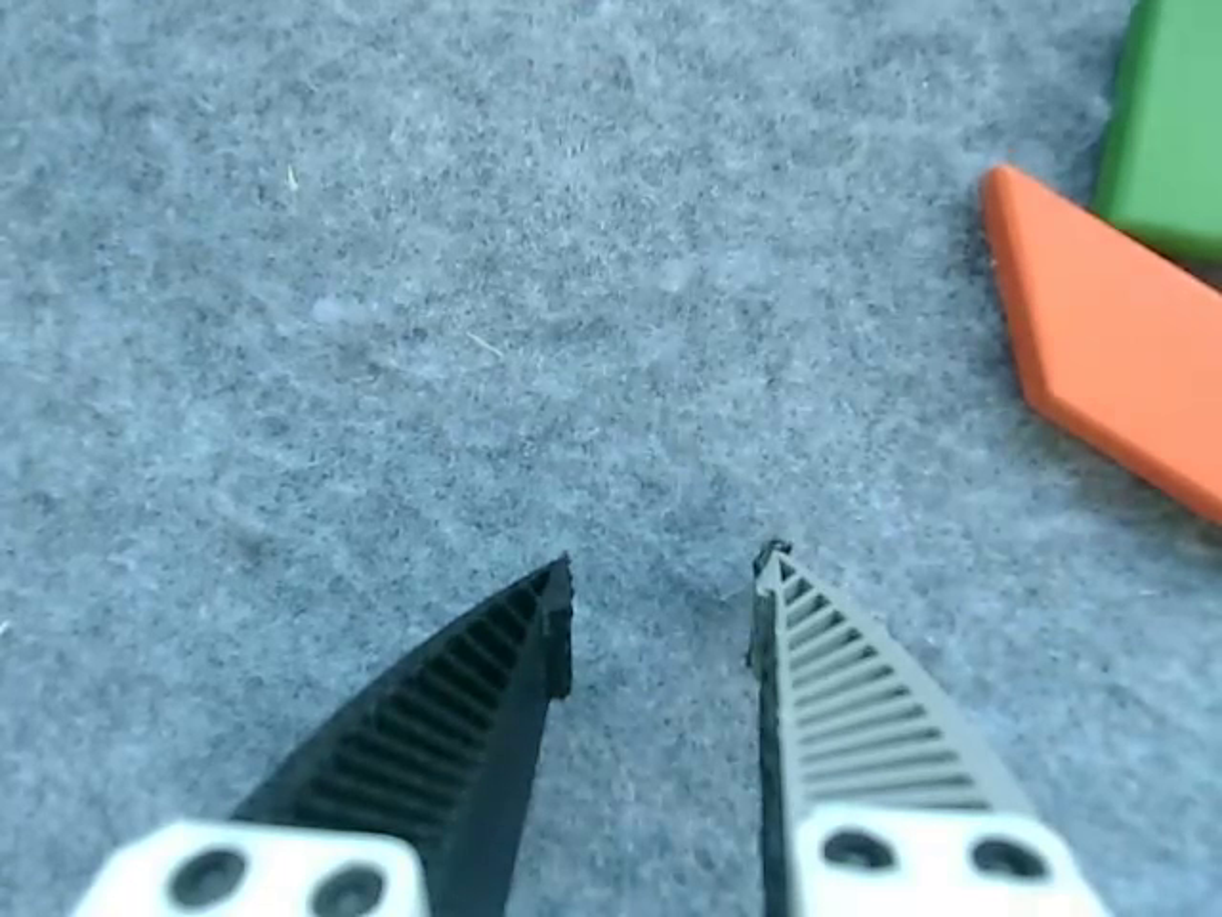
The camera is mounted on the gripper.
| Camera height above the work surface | 13.1 centimetres. |
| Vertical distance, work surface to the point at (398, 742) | 4.0 centimetres. |
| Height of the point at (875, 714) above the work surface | 3.5 centimetres. |
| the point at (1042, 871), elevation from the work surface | 5.5 centimetres. |
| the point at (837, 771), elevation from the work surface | 4.2 centimetres. |
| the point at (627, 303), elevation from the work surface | 0.0 centimetres. |
